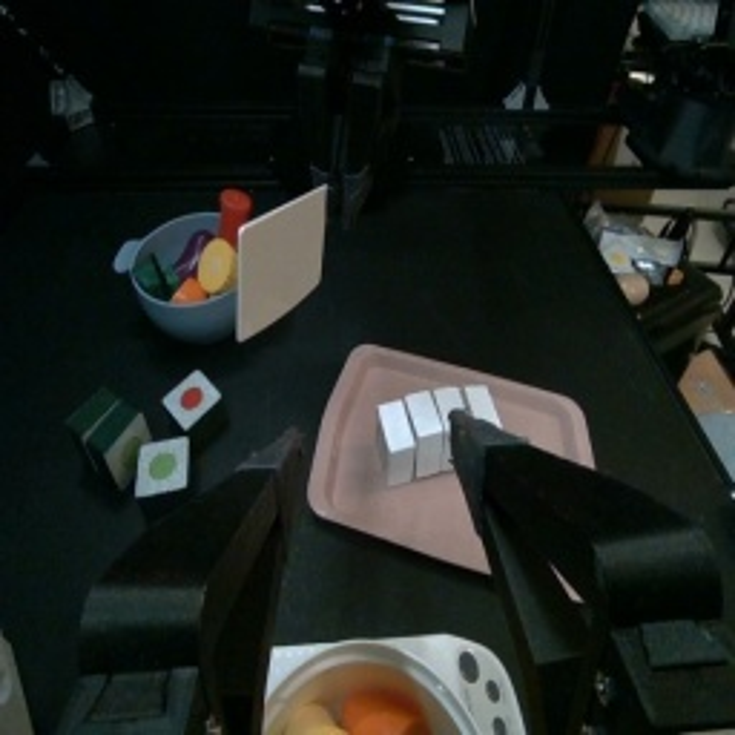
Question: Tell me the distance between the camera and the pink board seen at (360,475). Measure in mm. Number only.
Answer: 375

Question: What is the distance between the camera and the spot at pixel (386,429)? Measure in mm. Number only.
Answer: 351

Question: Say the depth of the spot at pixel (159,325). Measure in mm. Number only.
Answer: 434

